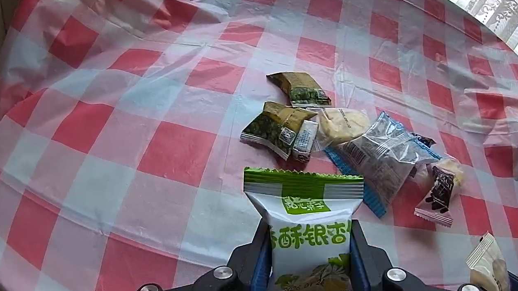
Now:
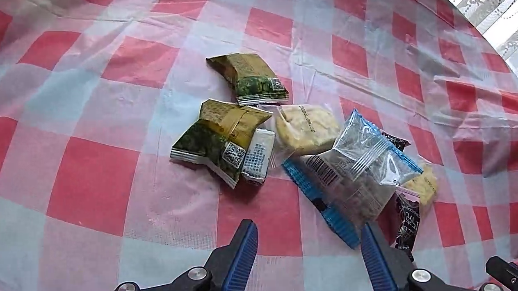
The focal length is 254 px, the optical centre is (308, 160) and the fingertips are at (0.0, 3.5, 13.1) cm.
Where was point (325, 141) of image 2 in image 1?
[359, 134]
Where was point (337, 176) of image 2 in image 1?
[365, 155]
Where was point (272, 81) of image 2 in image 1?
[318, 91]
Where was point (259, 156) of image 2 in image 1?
[305, 138]
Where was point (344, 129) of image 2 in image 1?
[373, 123]
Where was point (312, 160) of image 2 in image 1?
[347, 146]
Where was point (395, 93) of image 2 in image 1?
[427, 105]
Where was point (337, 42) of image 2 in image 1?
[374, 64]
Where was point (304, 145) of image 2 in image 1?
[342, 136]
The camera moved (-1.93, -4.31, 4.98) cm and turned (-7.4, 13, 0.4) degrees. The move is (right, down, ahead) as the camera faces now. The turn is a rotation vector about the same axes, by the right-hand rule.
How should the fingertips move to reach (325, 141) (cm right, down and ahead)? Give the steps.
Match in image 1: (359, 134)
Lens distortion: small
Corrected for the turn = (359, 134) rotated by (7.4, -13, -0.4) degrees = (301, 101)
Disparity in y = 101 − 141 = -40 px
Pixels from centre = 101 − 160 = -59 px
Depth = (focal length × move down − pixels from centre × move ahead) / disparity = (254 × (-4.31) − (-59) × 4.98) / (-40) = (-1094.74 − (-293.82)) / (-40) = -800.92 / (-40) = 20.0 cm
Right of the camera = (x − centre x) × depth / focal length = (325 − 308) × 20.0 / 254 = 1.3 cm
Down from the camera = (y − centre y) × depth / focal length = (141 − 160) × 20.0 / 254 = -1.5 cm
From the fingertips = (right, down, depth) − fingertips = (1.3, -1.5, 20.0) − (0.0, 3.5, 13.1) = (1.3, -5.0, 6.9) cm
Between the fingers? no
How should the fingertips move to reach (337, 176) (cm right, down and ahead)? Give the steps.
Match in image 1: (365, 155)
Lens distortion: small
Corrected for the turn = (365, 155) rotated by (7.4, -13, -0.4) degrees = (307, 122)
Disparity in y = 122 − 176 = -54 px
Pixels from centre = 122 − 160 = -38 px
Depth = (focal length × move down − pixels from centre × move ahead) / disparity = (254 × (-4.31) − (-38) × 4.98) / (-54) = (-1094.74 − (-189.24)) / (-54) = -905.5 / (-54) = 16.8 cm
Right of the camera = (x − centre x) × depth / focal length = (337 − 308) × 16.8 / 254 = 1.9 cm
Down from the camera = (y − centre y) × depth / focal length = (176 − 160) × 16.8 / 254 = 1.1 cm
From the fingertips = (right, down, depth) − fingertips = (1.9, 1.1, 16.8) − (0.0, 3.5, 13.1) = (1.9, -2.4, 3.7) cm
Between the fingers? no
